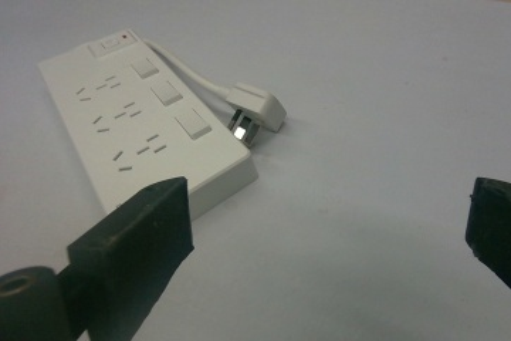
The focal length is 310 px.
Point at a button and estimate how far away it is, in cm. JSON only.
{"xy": [192, 122], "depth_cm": 20.7}
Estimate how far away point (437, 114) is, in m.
0.236
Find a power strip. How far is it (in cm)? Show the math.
Location: (149, 137)
Endpoints: (81, 157), (201, 101)
Apparent size = √((201 - 81)² + (157 - 101)²) = 132 px
Actual size ≈ 8.5 cm
Distance from the camera = focal length · actual size / apparent size = 310 · 8.5 / 132 = 20.0 cm
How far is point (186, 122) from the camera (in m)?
0.208
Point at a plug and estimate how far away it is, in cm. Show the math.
Location: (260, 111)
Endpoints: (225, 97), (277, 131)
Apparent size = √((277 - 225)² + (131 - 97)²) = 62 px
Actual size ≈ 4.4 cm
Distance from the camera = focal length · actual size / apparent size = 310 · 4.4 / 62 = 22.0 cm
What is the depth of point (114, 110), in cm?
22.3
